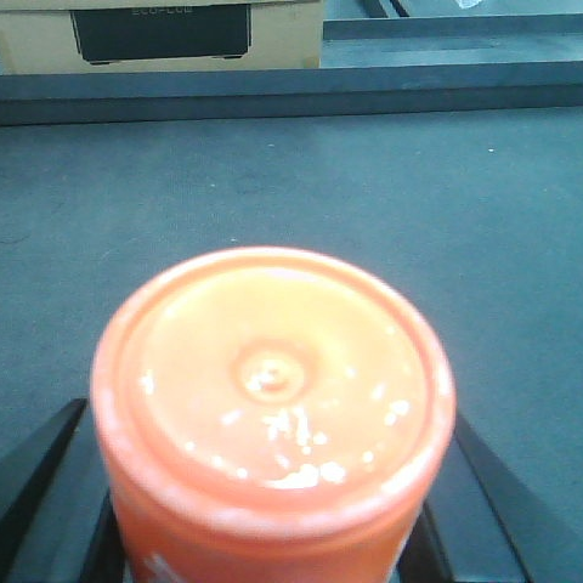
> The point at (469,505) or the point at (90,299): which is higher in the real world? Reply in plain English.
The one that's higher is the point at (469,505).
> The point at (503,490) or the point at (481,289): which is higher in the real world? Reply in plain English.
The one that's higher is the point at (503,490).
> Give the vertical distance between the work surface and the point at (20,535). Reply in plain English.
The point at (20,535) is 36.7 centimetres above the work surface.
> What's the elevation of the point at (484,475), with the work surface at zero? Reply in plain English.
Relative to the work surface, the height of the point at (484,475) is 36.6 centimetres.
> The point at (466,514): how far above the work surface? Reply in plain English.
Measured up from the work surface, the point at (466,514) is at 36.9 centimetres.
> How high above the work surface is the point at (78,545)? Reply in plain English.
The point at (78,545) is 36.3 centimetres above the work surface.
